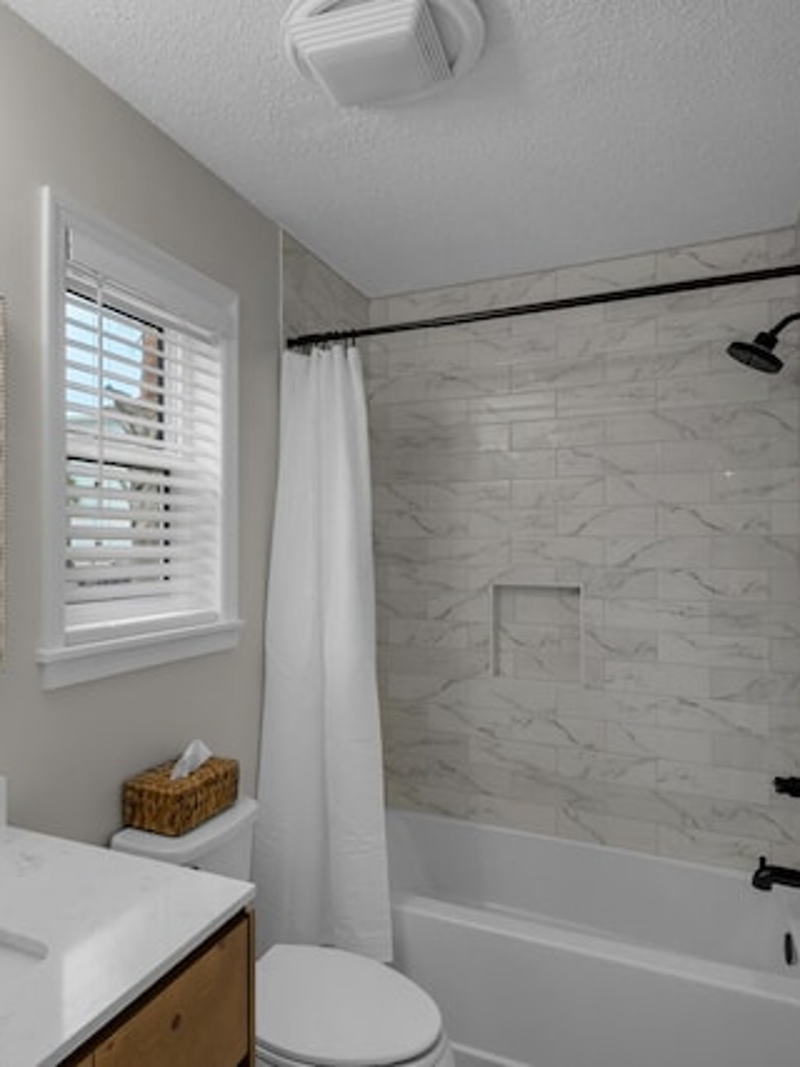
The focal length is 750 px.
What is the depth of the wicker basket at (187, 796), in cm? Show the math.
Endpoints: (120, 805), (239, 791)
Real size ≈ 28.1 cm
Size in pixels = sqrt((239 - 120)^2 + (805 - 791)^2) = 120 px
Distance from the camera = focal length * real size / size in pixels = 750 * 28.1 / 120 = 175.6 cm
